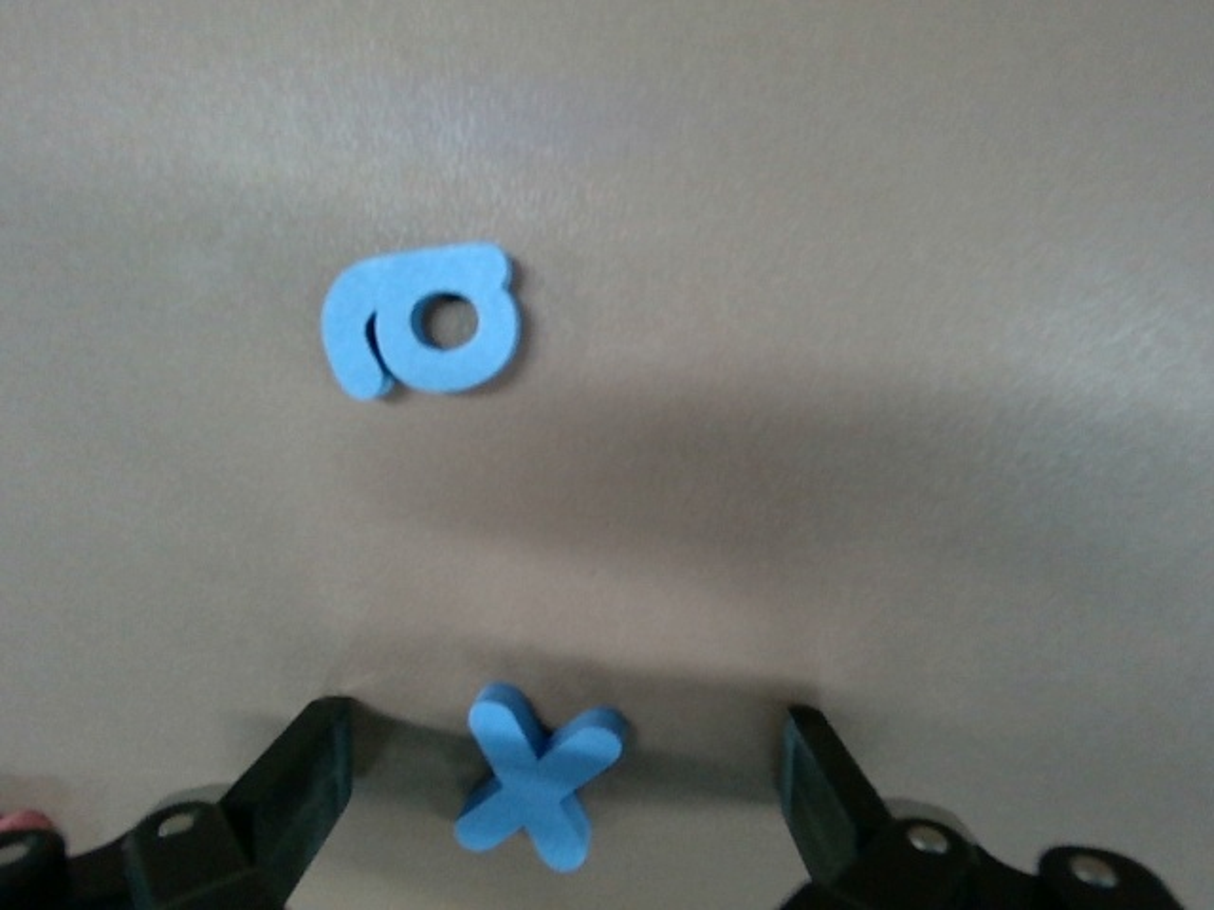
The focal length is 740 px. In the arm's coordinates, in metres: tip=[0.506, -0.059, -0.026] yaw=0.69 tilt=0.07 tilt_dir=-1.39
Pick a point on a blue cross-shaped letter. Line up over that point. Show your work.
Blue cross-shaped letter: pixel (541, 768)
Going straight down, the gripper lands at: (566, 740)
Error right in the picture ≈ -0.002 m
Error up in the picture ≈ 0.009 m (measured in the arm's xy plane; from this camera angle, the point appears below the landing spot)
Picture right, in the arm's axes = (cos(yaw), sin(yaw)) = (cos(0.69), sin(0.69)) = (0.771, 0.637)
Picture up, in the arm's axes = (-sin(yaw), cos(yaw)) = (-0.637, 0.771)
Move = error right × picture right + error up × picture up = -0.002 × (0.771, 0.637) + 0.009 × (-0.637, 0.771) = (-0.007, 0.006) m
Target = tip + move = (0.506, -0.059) + (-0.007, 0.006) = (0.499, -0.053) m
Distance to move = √((-0.007)² + 0.006²) = 0.009 m
Lined up before the move (within 0.02 m)? 0.009 < 0.02, so yes
